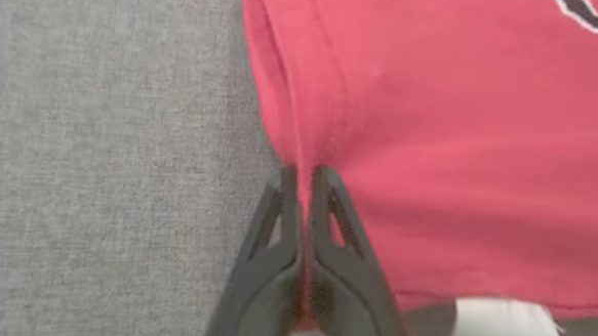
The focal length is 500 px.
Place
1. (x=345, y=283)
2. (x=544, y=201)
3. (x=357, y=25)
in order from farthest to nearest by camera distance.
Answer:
(x=357, y=25) → (x=544, y=201) → (x=345, y=283)

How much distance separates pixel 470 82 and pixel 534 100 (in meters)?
0.03

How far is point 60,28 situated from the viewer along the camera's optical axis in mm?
168

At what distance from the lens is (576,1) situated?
0.756ft

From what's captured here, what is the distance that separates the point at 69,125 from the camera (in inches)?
6.03

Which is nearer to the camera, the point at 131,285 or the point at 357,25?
the point at 131,285

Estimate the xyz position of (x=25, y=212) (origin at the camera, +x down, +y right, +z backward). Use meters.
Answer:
(0.012, -0.076, -0.139)

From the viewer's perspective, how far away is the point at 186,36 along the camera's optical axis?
0.586ft

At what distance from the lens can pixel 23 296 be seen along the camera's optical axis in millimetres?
131

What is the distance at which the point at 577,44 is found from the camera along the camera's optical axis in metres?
0.21

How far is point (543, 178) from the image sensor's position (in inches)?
6.42

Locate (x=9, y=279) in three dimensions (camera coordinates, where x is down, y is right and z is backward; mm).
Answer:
(29, -75, -131)

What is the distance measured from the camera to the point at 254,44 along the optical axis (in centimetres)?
16.4

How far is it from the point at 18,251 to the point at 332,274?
9.7 centimetres

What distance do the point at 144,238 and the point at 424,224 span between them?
0.08 m

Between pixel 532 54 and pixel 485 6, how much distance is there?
0.03 meters

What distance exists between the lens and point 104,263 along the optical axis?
139 millimetres

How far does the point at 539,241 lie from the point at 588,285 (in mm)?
21

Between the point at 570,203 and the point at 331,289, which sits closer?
the point at 331,289

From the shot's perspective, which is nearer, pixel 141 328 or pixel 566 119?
pixel 141 328

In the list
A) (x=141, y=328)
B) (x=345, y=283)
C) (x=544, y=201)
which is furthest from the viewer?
(x=544, y=201)

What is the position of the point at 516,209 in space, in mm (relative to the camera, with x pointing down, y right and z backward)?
(12, 65, -150)

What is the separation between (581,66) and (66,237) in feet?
0.67
